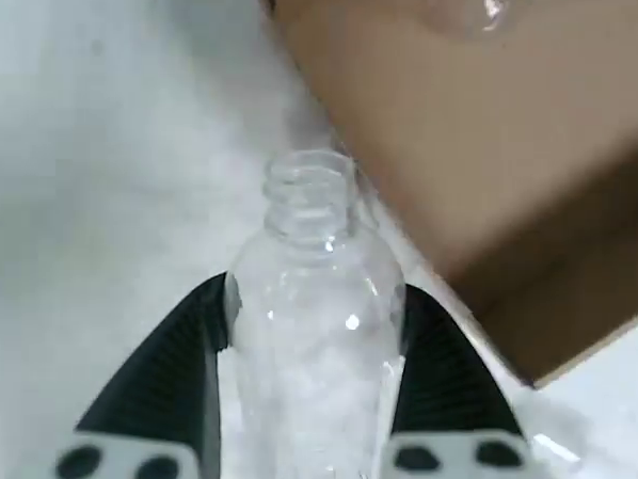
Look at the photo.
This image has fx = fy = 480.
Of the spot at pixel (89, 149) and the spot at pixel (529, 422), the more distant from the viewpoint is the spot at pixel (529, 422).
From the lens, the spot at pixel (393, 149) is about 19.5cm away.
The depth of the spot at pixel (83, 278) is 19.5cm.
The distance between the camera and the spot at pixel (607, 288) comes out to 17.9cm.
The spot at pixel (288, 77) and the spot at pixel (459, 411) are 14.2cm apart.
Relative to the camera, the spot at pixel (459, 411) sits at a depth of 8.9cm.
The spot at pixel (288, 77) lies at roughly 18.8cm from the camera.
